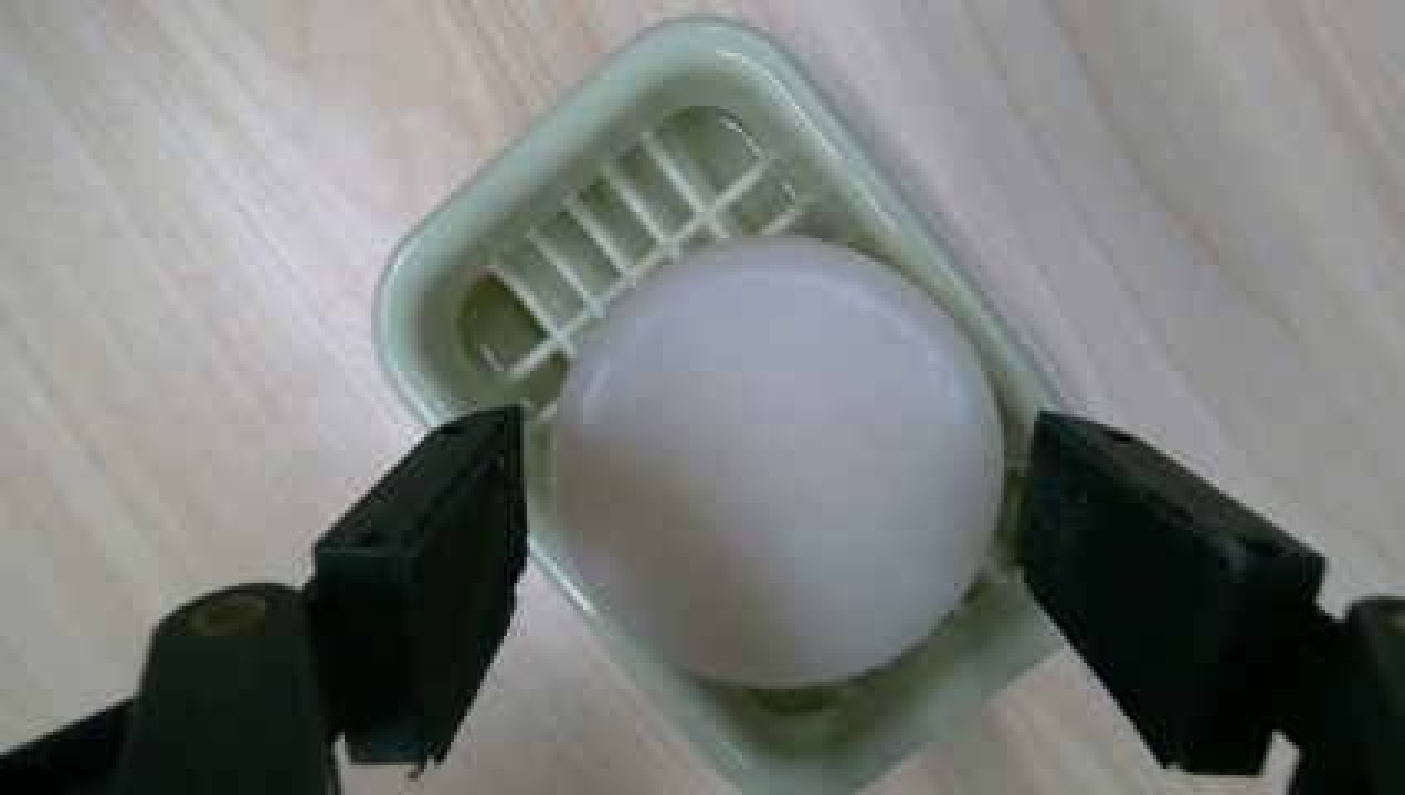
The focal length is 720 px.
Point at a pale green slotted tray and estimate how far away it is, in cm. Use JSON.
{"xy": [694, 150], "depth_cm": 13.3}
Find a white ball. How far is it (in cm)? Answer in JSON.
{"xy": [777, 455], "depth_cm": 9.8}
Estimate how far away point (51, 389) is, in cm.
15.7
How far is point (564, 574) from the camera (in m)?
0.109
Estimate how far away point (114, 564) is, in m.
0.161
